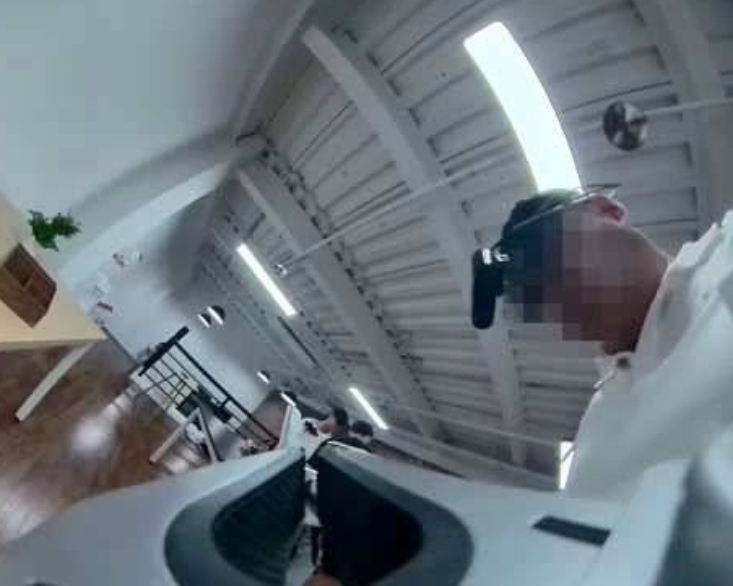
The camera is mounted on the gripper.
Along the viewing direction, how far away is pixel 438,322 in feet? Roughly is fine. -> approx. 8 ft
does pixel 212,299 sit closer to the lens than pixel 320,236 does
Write 1 for yes and 0 for no. -> 0
Pixel 480,137 and pixel 363,232: how much farther off is the second one in feet? Roughly is fine. -> approx. 3 ft
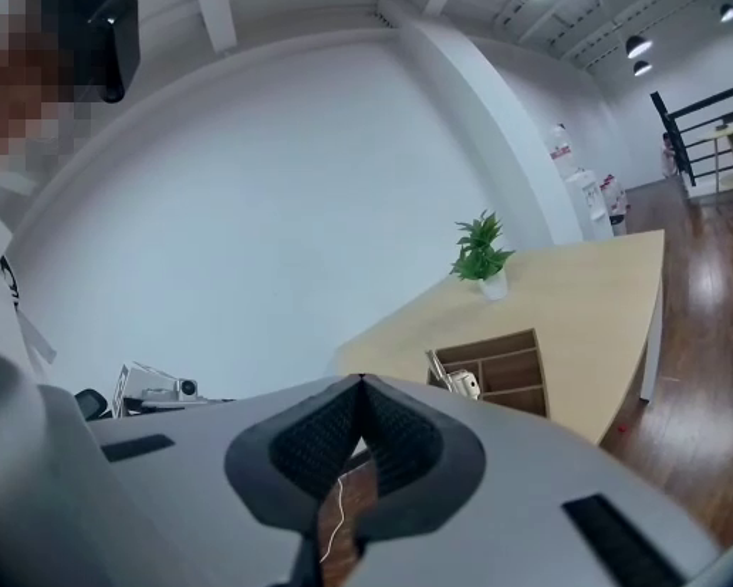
Along the viewing direction, how far away is pixel 203,135 in feet? Roughly is fine. -> approx. 3 ft
does pixel 371,303 sit closer to the lens than the potted plant at pixel 483,252 does
Write 1 for yes and 0 for no. -> 0
